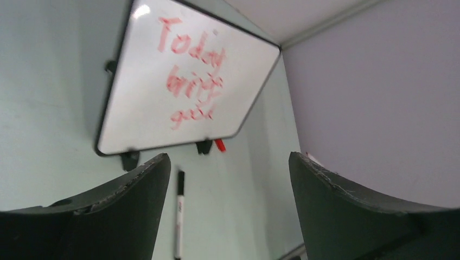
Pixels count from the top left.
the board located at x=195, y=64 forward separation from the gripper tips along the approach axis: 18.3 centimeters
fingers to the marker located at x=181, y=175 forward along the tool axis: 11.5 centimeters
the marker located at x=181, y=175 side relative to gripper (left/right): left
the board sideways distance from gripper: 4.6 centimeters left
